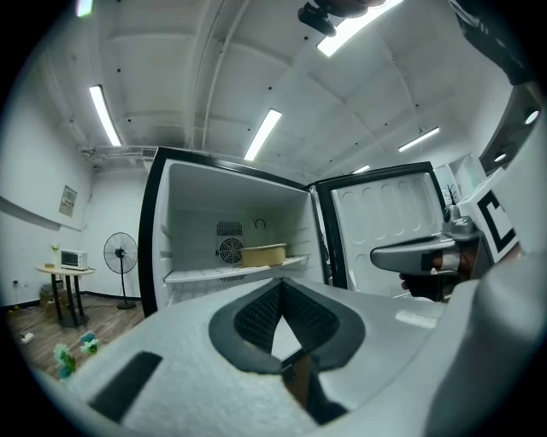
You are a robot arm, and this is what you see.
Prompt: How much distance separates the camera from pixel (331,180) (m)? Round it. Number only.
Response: 0.36

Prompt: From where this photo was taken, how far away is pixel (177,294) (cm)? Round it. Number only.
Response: 26

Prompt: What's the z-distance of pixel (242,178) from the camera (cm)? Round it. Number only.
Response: 26

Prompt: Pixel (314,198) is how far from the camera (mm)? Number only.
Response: 395

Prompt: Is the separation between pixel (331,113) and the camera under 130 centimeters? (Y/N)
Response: N

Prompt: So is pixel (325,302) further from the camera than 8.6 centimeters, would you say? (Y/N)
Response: N

